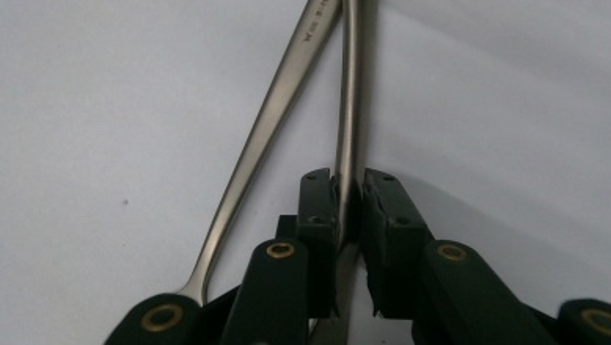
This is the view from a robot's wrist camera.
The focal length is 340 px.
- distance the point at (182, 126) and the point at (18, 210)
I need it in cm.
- 6.7 cm.
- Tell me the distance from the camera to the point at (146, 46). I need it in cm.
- 12.8 cm.
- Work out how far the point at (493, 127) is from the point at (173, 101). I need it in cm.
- 11.2 cm.
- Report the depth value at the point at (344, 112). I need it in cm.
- 11.6 cm.
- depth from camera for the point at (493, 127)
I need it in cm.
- 11.2 cm.
